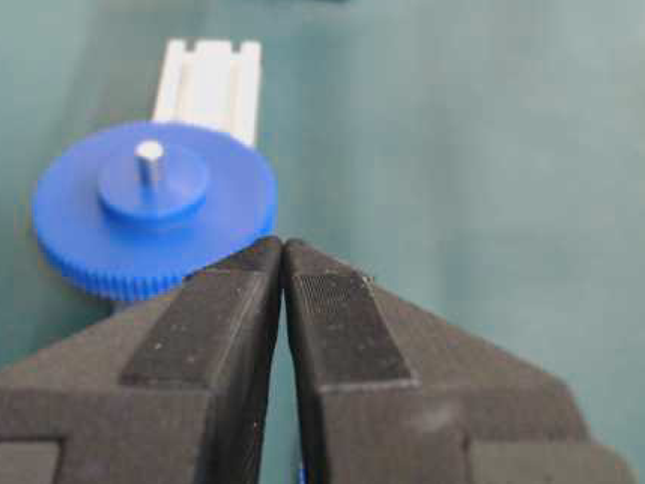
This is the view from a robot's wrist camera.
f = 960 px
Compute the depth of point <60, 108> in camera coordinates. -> around 65.5 cm
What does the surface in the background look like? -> The background surface is a plain, muted blue-green.
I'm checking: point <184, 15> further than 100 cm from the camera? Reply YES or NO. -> NO
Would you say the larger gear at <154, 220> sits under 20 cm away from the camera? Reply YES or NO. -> NO
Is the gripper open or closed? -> The gripper is closed, with the tips of its fingers together.
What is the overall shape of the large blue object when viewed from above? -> Round, like a disc
